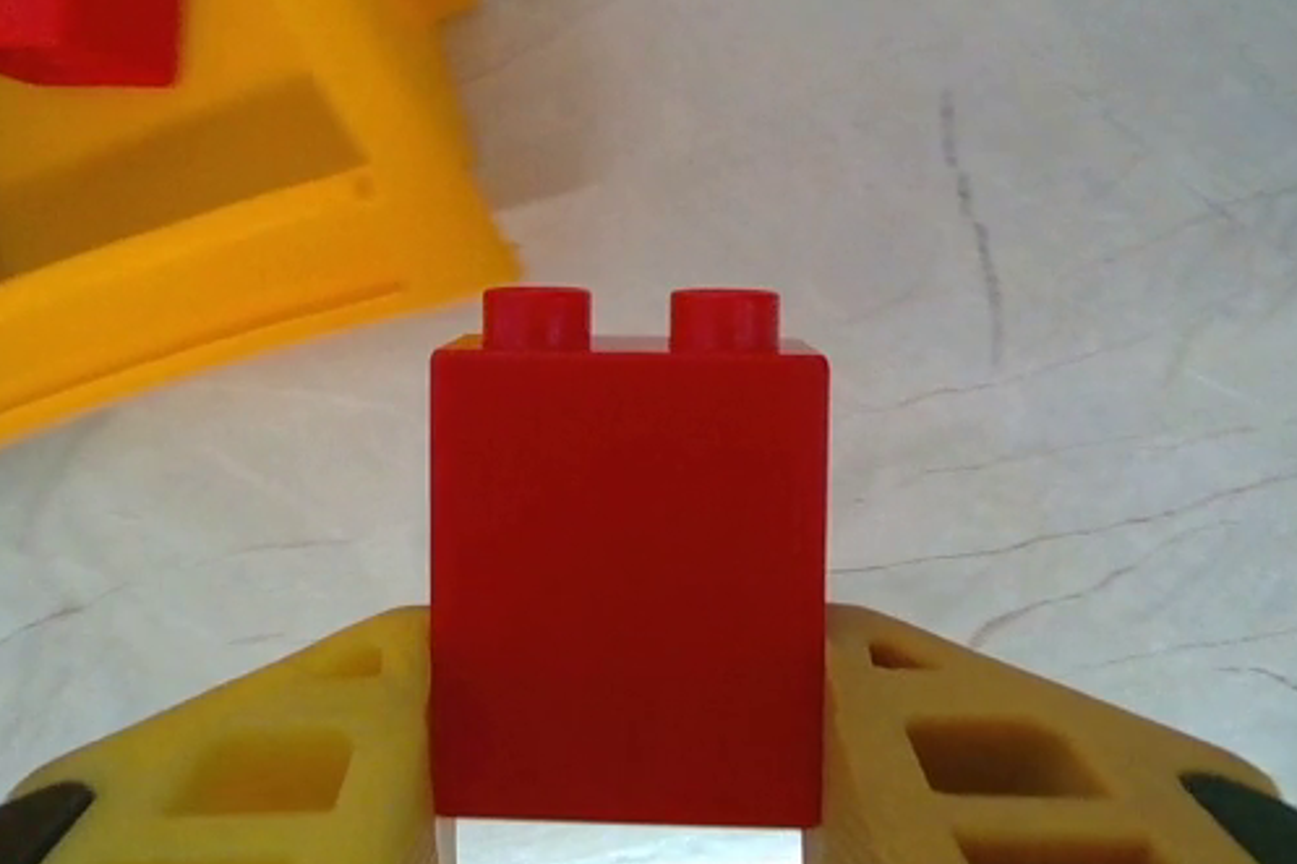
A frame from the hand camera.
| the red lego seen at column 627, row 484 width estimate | 1.2 inches |
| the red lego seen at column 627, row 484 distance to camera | 3.1 inches |
